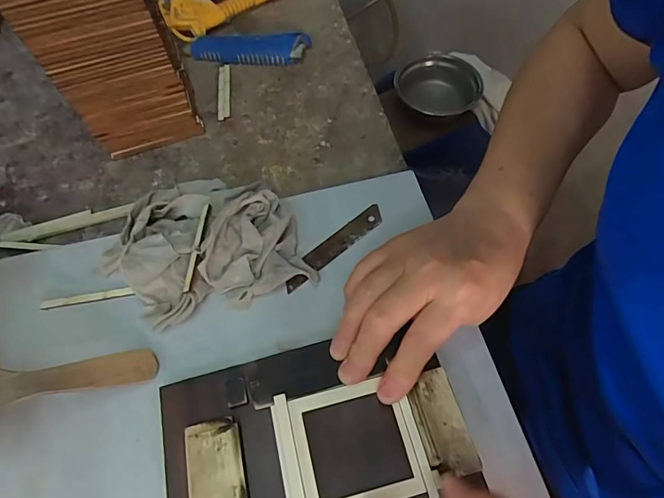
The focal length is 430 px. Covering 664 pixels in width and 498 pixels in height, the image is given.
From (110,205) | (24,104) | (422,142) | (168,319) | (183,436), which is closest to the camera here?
(183,436)

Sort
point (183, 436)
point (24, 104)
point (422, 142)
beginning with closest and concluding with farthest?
point (183, 436), point (24, 104), point (422, 142)

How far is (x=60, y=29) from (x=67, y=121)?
159 mm

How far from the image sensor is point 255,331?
32.0 cm

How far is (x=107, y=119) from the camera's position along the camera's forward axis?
0.381 metres

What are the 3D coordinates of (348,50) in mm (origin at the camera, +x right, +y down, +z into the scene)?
(18, -222, 479)

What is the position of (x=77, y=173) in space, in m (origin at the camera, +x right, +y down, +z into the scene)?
(-0.247, -0.073, 0.415)

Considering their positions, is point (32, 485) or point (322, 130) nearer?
point (32, 485)

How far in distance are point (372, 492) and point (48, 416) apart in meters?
0.225

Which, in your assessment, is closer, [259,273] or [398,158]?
[259,273]

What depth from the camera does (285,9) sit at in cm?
52.7

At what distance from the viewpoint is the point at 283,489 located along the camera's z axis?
0.262m

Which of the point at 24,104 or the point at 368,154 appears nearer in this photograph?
the point at 368,154

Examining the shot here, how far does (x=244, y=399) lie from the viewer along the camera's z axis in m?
0.281

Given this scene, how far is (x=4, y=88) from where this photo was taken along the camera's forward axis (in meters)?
0.474

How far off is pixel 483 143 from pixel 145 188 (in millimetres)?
777

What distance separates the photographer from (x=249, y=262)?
0.335 meters

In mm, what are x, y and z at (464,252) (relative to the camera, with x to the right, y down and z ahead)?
(85, 2, 275)

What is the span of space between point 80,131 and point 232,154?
16.1cm

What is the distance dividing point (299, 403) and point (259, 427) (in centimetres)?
3.0

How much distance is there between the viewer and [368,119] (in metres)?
0.435

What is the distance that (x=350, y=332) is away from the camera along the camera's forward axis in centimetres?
28.4

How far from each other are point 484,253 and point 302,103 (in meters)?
0.260
